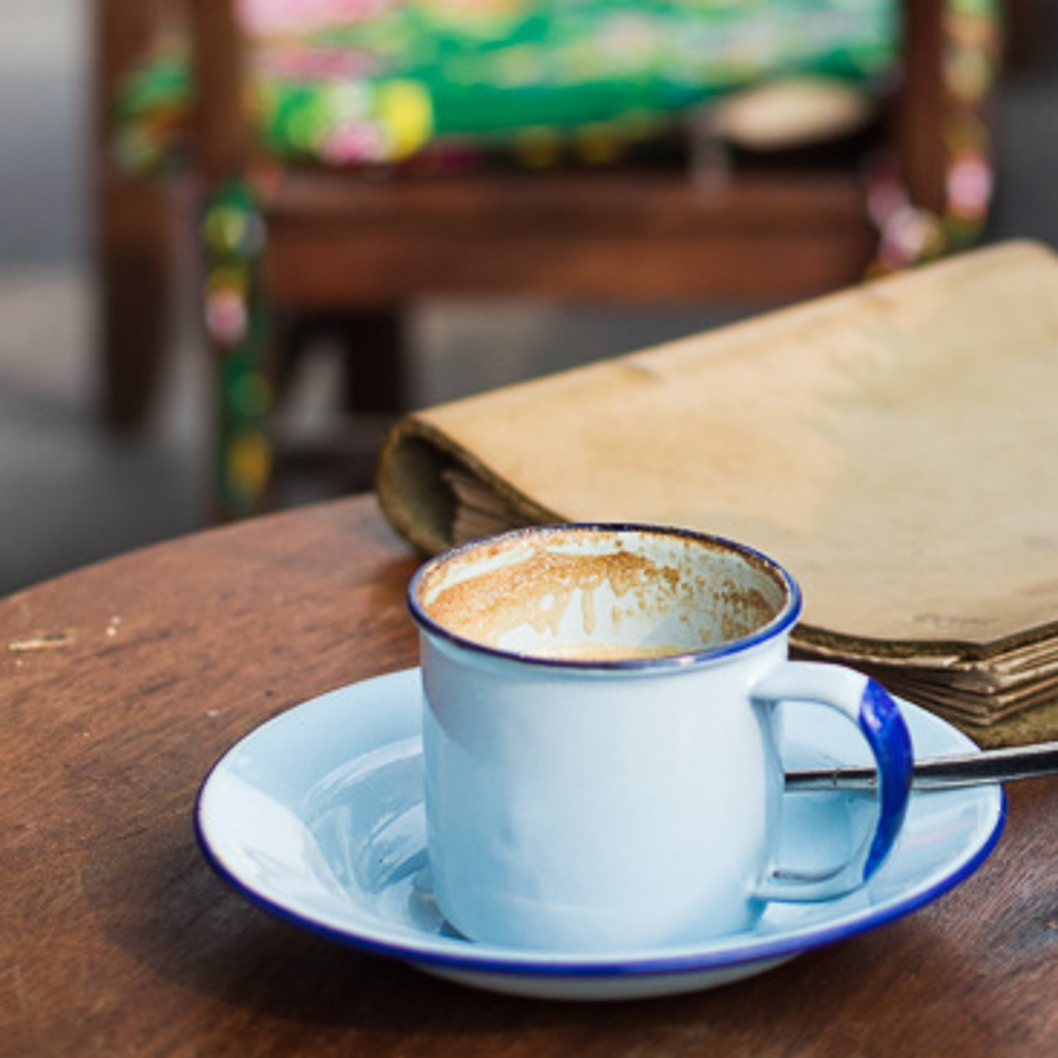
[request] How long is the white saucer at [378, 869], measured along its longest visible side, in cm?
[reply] Approx. 14.7 centimeters
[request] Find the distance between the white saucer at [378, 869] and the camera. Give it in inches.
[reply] Approx. 28.2 inches
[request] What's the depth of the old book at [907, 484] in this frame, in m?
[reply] Approx. 0.854 meters
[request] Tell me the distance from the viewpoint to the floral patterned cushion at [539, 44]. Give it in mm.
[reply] Approx. 1635 millimeters
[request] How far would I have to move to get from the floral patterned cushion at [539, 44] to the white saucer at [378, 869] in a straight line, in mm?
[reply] Approx. 947 millimeters
